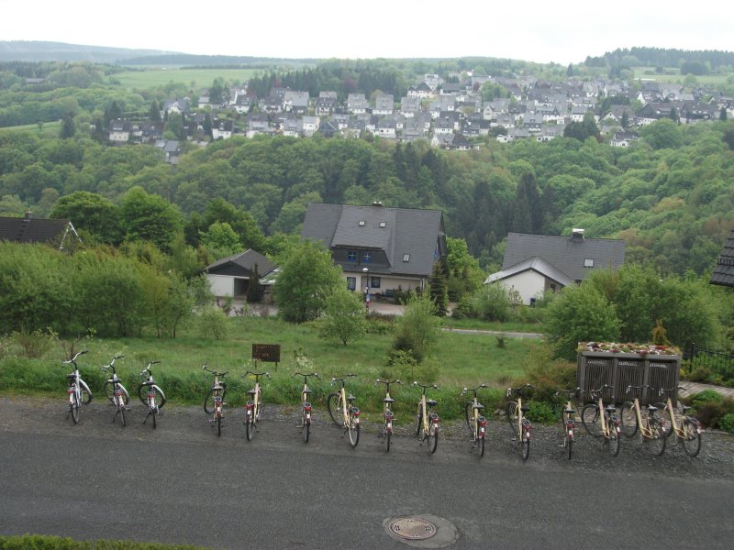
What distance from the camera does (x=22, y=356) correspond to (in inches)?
618

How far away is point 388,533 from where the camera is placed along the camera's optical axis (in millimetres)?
9234

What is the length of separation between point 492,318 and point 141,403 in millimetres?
28519

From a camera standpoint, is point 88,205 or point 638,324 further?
point 88,205

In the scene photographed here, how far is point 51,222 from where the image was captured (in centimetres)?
4788

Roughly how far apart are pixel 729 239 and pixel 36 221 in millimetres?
41672

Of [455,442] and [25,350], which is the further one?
[25,350]

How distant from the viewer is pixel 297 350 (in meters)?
25.3

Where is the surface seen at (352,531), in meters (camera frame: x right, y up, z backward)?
(-0.17, -3.00, -9.23)

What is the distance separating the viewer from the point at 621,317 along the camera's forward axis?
22.1 m

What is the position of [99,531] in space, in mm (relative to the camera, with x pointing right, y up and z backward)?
(-3046, -2921, -9000)

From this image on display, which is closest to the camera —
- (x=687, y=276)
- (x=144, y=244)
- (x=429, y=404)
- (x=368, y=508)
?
(x=368, y=508)

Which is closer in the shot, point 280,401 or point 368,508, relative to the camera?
point 368,508

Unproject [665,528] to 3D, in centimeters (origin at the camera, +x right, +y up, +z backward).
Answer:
(363, -308, -959)

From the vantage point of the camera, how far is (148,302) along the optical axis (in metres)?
28.2

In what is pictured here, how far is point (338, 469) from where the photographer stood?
1098 centimetres

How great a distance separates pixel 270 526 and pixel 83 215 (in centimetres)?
5580

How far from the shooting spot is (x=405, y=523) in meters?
9.48

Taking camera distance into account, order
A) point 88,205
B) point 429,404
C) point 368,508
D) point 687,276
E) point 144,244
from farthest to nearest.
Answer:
1. point 88,205
2. point 144,244
3. point 687,276
4. point 429,404
5. point 368,508

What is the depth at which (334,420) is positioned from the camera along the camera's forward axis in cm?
1270

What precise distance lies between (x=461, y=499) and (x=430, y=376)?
253 inches

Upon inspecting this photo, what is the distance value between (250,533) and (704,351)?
542 inches

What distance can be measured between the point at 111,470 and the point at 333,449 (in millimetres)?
3136
